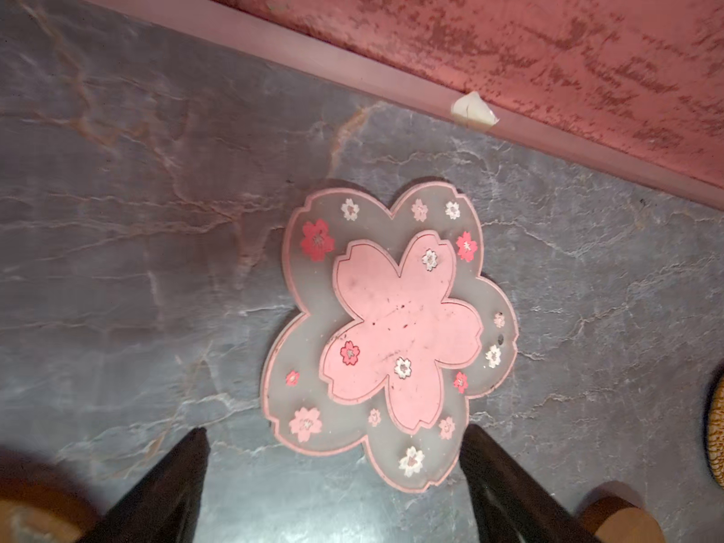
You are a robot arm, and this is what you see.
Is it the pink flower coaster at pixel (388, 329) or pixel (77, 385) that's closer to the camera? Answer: pixel (77, 385)
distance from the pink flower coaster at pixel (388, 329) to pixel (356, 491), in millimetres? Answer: around 75 millimetres
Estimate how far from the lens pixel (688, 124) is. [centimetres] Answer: around 24.3 centimetres
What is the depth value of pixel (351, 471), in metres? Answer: around 0.149 metres
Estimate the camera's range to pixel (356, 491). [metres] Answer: around 0.150 metres
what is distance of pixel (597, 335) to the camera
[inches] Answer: around 9.3 inches
